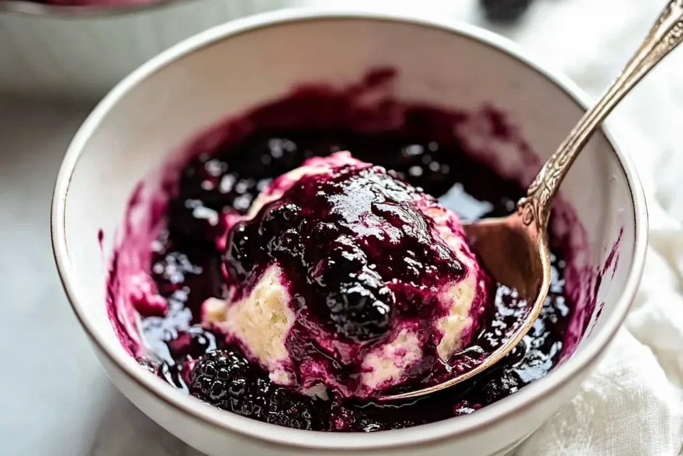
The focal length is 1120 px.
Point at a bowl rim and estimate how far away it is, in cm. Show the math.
Location: (337, 438)
Endpoints: (55, 212), (632, 294)
Span in the image = √((632 - 55)² + (294 - 212)²) = 583 px
Physical span ≈ 13.7 cm
Depth = focal length · physical span / span in the image = 1120 · 13.7 / 583 = 26.3 cm
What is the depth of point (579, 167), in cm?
31.2
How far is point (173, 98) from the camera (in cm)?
33.2
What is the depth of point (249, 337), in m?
0.299
